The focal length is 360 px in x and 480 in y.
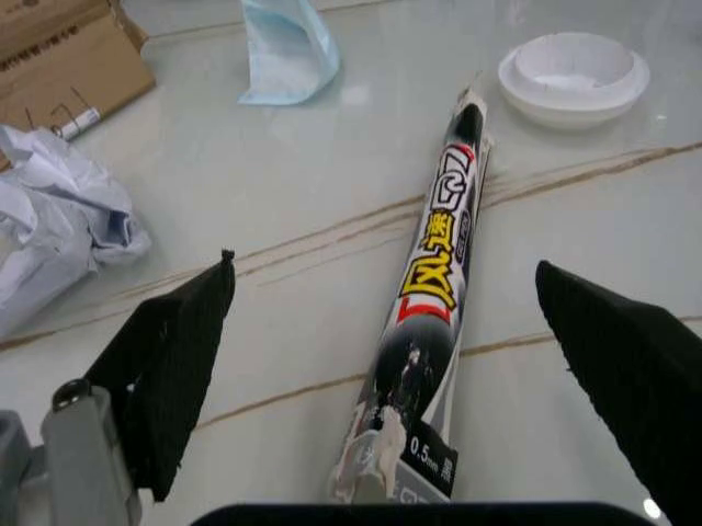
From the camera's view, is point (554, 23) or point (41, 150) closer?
point (41, 150)

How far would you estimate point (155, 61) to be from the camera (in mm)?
411

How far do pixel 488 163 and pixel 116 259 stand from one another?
0.774 feet

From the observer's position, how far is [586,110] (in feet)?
0.764

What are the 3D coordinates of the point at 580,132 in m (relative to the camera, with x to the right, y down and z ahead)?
(0.158, -0.068, 0.242)

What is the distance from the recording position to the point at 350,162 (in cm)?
25.5

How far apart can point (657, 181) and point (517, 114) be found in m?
0.092

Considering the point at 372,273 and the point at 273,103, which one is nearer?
the point at 372,273

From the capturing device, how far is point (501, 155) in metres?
0.239

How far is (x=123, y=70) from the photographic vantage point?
1.152ft

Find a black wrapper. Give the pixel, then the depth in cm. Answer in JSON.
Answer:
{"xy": [439, 296], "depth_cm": 14.7}

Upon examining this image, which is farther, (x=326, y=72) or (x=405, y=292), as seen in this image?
(x=326, y=72)

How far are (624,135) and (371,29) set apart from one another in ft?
0.840

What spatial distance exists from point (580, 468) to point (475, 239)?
0.320 ft

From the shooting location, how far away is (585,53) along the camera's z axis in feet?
0.909

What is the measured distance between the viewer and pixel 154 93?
0.361m

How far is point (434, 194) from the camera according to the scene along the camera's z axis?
0.181 m

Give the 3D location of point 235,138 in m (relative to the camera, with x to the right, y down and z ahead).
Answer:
(-0.095, -0.078, 0.292)
